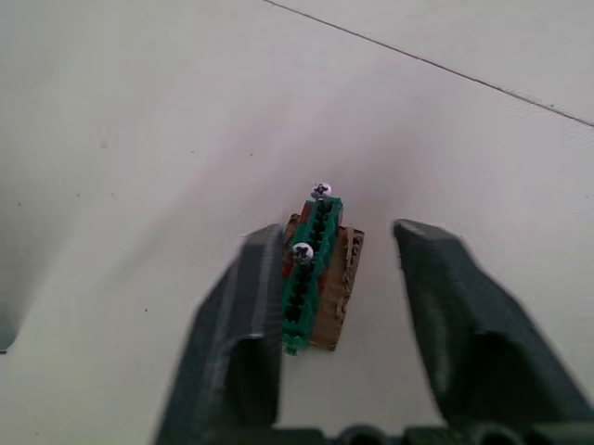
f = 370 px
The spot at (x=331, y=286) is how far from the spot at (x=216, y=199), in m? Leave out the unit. 0.056
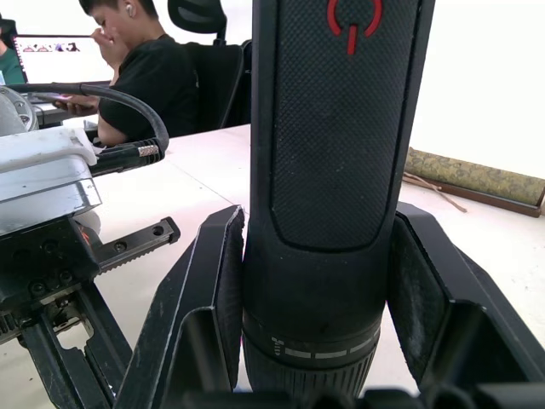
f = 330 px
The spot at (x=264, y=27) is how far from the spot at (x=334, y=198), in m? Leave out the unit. 0.035
